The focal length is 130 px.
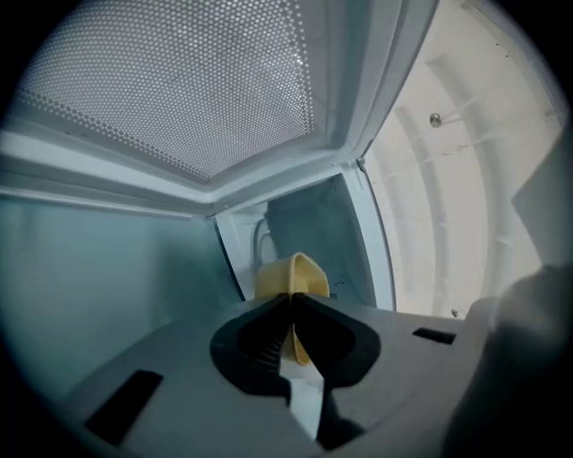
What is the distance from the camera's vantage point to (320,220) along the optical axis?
42.3 cm

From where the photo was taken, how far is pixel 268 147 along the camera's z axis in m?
0.109

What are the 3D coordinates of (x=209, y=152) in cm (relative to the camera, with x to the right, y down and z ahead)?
(-6.2, -6.0, 9.1)

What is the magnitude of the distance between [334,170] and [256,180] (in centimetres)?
10.3

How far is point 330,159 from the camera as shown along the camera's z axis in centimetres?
13.9

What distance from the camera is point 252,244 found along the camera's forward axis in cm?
23.7

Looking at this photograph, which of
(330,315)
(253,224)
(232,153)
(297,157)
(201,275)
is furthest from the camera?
(253,224)

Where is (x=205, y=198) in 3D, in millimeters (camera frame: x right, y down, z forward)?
(-97, -35, 143)

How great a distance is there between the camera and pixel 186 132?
6.5 centimetres

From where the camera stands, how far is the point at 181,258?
143 millimetres

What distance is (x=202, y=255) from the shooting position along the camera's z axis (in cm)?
18.0

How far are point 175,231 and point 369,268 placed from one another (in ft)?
0.894

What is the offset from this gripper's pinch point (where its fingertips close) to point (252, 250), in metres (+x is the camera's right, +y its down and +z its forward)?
(-0.070, -0.015, 0.119)

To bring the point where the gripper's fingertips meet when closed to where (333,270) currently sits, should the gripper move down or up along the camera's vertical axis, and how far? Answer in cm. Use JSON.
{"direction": "down", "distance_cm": 8.7}

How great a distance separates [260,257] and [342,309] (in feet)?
0.649

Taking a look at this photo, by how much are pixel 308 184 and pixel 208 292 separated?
8.35 inches

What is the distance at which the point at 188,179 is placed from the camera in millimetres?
109

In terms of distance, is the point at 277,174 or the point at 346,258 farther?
the point at 346,258

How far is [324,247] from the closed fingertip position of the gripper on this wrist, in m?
0.339

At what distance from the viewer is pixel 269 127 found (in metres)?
0.086

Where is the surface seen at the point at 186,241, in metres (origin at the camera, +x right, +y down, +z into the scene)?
(-0.137, 0.019, 0.158)

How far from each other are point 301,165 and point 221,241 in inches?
7.39

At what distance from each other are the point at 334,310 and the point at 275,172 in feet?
0.439

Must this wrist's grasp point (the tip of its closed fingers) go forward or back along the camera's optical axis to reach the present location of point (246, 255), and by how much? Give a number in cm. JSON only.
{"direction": "forward", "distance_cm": 10.0}

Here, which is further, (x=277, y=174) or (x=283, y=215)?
(x=283, y=215)

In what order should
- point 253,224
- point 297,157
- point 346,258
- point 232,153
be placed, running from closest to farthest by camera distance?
point 232,153
point 297,157
point 253,224
point 346,258

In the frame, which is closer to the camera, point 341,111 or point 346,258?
point 341,111
